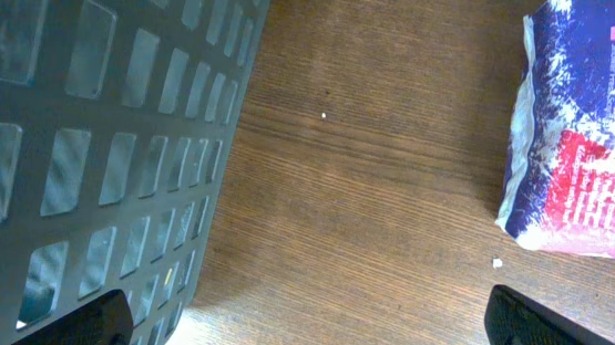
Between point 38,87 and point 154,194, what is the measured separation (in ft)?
0.257

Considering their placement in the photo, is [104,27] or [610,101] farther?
[610,101]

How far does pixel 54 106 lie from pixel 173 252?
0.121 m

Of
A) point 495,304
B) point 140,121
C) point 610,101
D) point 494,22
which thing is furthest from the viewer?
point 494,22

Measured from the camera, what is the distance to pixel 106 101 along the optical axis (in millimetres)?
119

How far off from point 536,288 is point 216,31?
0.248m

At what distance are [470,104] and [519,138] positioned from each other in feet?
0.138

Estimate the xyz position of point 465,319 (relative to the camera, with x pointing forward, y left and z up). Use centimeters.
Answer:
(23.9, -10.8, -10.0)

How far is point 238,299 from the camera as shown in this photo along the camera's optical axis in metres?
0.278

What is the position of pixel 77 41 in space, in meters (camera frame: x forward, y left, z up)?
(0.102, 0.065, 0.037)

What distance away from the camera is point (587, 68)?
0.172 m

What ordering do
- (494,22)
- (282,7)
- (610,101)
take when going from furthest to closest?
(282,7), (494,22), (610,101)

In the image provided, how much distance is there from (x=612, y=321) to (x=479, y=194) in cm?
11.2

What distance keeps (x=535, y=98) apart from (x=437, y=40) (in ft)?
0.260

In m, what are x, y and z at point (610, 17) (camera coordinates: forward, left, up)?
(0.171, -0.146, 0.075)

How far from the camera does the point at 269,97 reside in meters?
0.270

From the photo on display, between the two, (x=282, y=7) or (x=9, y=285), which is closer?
(x=9, y=285)

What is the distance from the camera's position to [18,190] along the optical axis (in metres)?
0.095

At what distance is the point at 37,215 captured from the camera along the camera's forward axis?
10.3 centimetres

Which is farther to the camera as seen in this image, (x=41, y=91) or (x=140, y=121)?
(x=140, y=121)

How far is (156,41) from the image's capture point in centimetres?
13.6

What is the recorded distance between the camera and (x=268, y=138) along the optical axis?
0.887 feet

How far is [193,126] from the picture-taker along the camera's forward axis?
0.612ft
